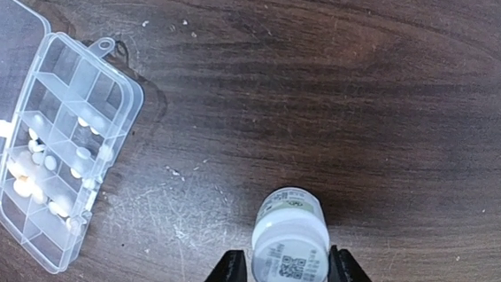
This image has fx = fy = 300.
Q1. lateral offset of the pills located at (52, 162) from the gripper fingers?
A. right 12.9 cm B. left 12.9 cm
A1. B

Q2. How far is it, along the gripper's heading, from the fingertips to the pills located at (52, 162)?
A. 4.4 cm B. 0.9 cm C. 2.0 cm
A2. A

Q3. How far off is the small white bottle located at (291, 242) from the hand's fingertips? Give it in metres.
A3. 0.011 m

